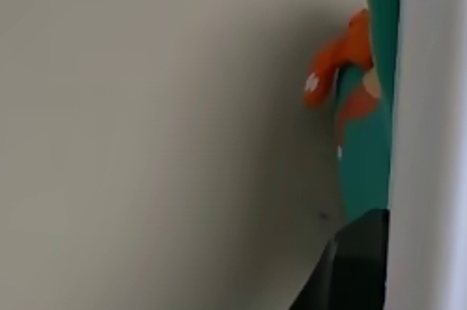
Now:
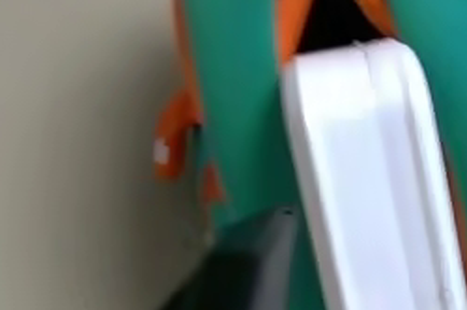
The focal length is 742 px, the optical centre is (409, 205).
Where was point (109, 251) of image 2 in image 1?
[254, 152]
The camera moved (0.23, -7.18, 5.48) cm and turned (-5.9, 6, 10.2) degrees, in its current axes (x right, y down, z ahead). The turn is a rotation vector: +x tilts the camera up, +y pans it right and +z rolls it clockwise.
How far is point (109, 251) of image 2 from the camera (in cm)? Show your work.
In image 1: (254, 152)
Lens distortion: small
With the camera's turn undone = (254, 152) rotated by (5.9, -6, -10.2) degrees = (155, 109)
Shift in y = 109 - 251 = -142 px
Pixels from centre = 109 - 205 = -96 px
Depth = (focal length · move down - pixels from centre · move ahead) / shift = (742 · (-7.18) - (-96) · 5.48) / (-142) = (-5327.56 - (-526.08)) / (-142) = -4801.48 / (-142) = 33.8 cm
